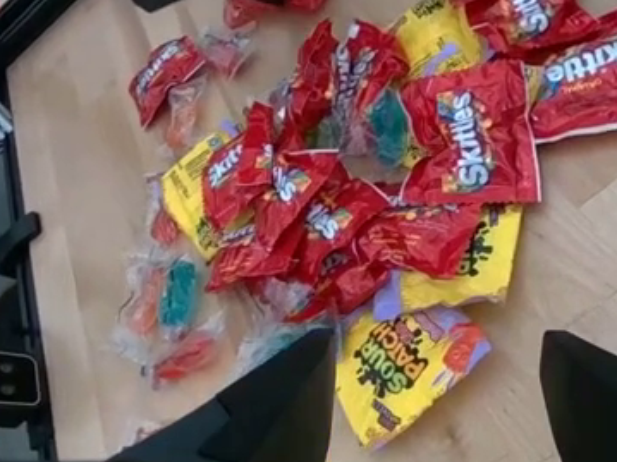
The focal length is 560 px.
To start with the rightmost of the two items in the image, which should the arm pick up, the yellow packet near 411,356 or the red packet near 602,90?

The red packet

If this photo were mirrored by mistake, on which side of the yellow packet near 411,356 would the red packet near 602,90 appear, left or right?

Left

